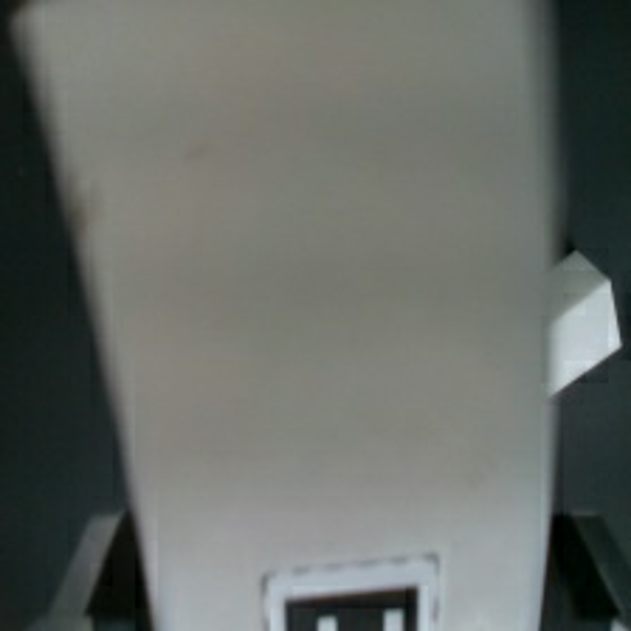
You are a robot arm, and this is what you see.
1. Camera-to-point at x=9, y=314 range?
24 cm
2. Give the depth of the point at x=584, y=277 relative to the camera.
22 cm
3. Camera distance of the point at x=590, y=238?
23 cm
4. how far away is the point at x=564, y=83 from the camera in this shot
22 cm
